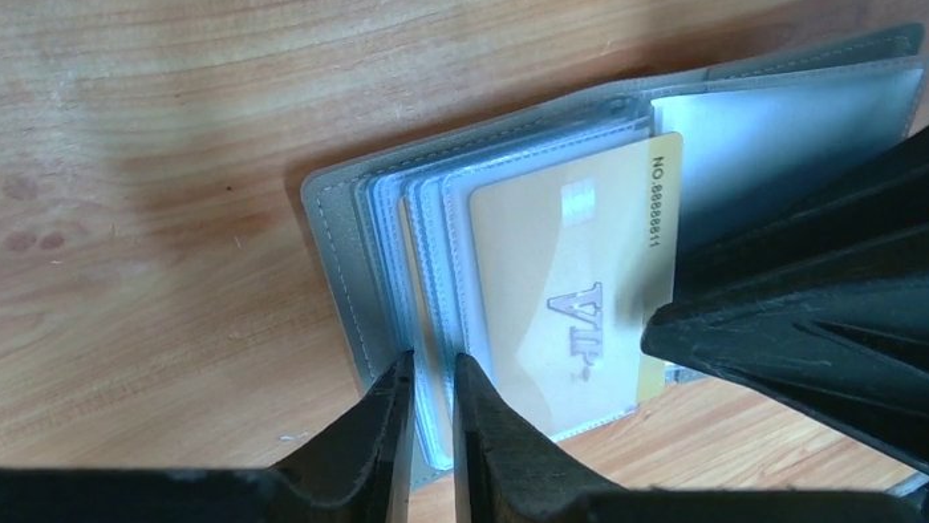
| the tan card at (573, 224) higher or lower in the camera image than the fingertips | higher |
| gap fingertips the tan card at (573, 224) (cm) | 5.0 |
